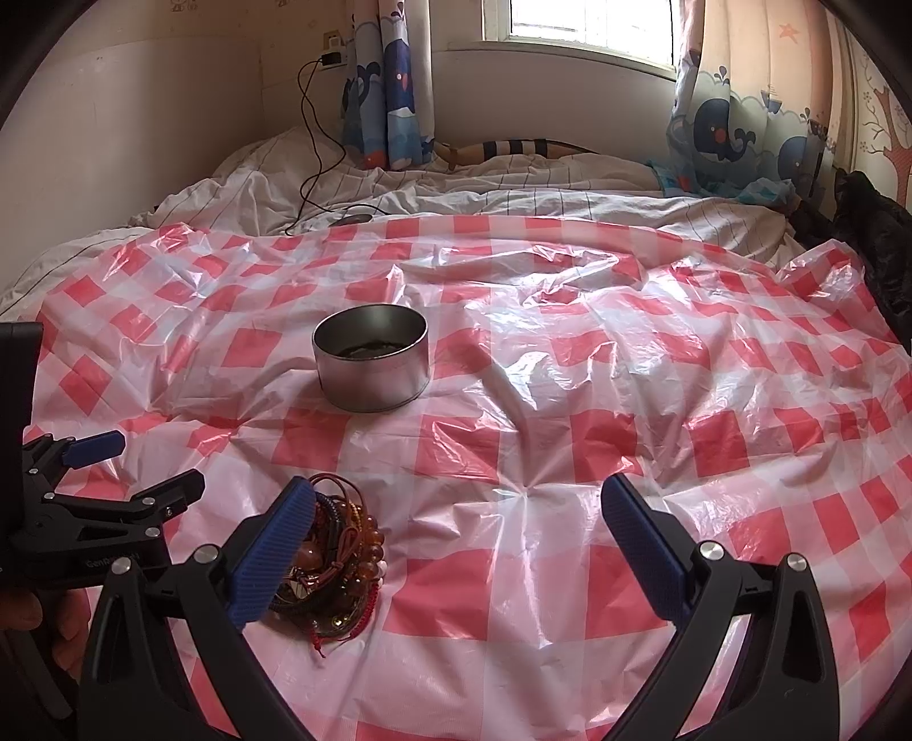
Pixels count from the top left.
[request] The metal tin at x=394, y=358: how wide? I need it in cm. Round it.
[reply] 9 cm
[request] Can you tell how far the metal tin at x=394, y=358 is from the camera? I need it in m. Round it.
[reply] 0.25 m
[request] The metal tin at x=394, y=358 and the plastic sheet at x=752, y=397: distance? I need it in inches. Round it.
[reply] 13 in
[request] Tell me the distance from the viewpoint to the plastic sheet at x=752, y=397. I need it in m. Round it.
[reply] 0.25 m
